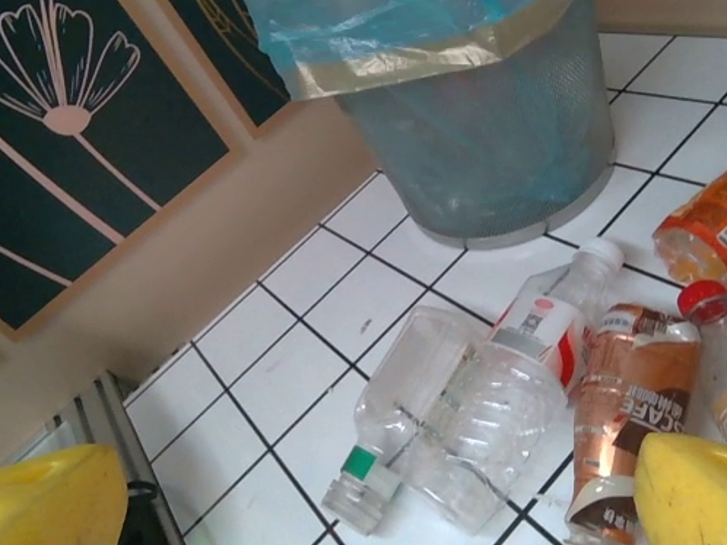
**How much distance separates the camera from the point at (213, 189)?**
69 cm

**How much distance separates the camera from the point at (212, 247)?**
71 cm

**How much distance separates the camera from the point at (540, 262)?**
50 cm

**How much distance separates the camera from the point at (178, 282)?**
70 cm

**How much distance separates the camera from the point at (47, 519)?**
7 cm

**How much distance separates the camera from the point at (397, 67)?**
38 cm

